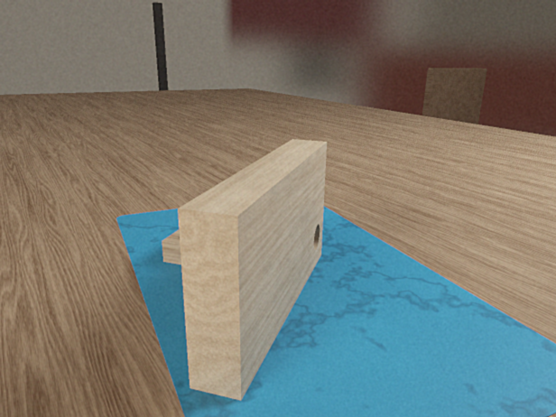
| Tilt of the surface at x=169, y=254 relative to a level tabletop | 90 deg |
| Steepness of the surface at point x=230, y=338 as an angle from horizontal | 90 deg |
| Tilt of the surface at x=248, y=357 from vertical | 0 deg |
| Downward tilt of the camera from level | 19 deg |
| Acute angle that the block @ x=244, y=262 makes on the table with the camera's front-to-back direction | 18 deg |
